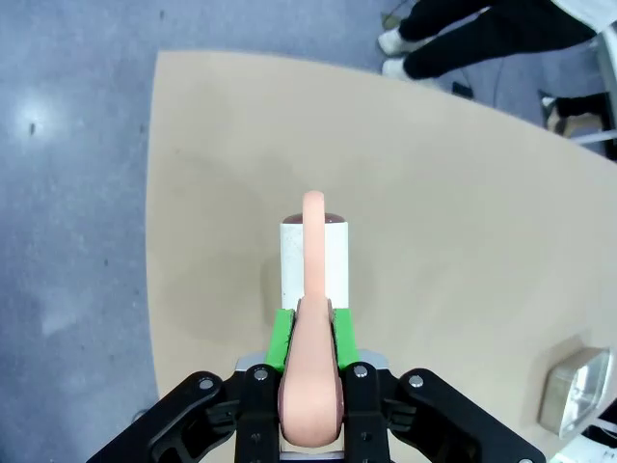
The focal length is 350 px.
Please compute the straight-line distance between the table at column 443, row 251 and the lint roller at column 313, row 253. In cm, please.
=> About 22.1cm, straight-line.
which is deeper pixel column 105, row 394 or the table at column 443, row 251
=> Pixel column 105, row 394 is deeper.
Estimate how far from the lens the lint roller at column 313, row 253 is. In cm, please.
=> I'd say 16.5cm.
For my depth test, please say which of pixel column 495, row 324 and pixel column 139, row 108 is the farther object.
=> pixel column 139, row 108
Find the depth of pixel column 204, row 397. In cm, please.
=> Its depth is about 9.5cm.
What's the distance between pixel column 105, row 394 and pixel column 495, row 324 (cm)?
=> approx 112.3cm
